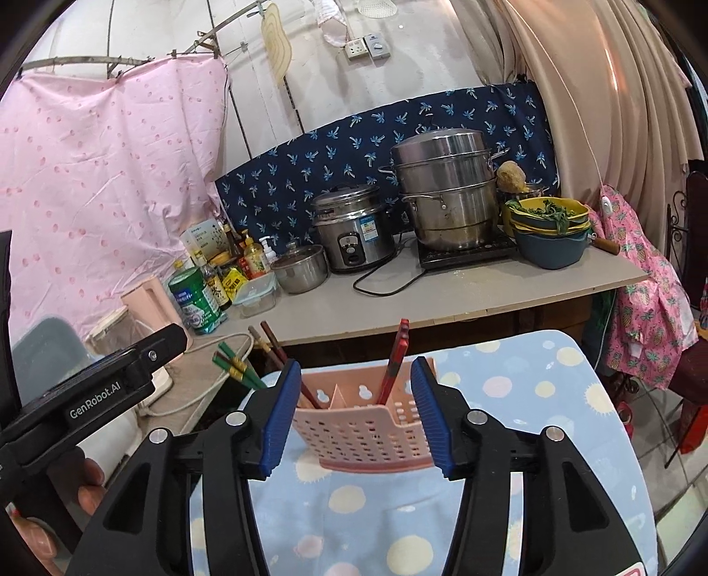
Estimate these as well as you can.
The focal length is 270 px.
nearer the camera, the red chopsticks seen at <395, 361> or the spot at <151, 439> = the spot at <151, 439>
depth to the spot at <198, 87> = 79.1 centimeters
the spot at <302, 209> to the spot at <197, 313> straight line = 61.3 centimeters
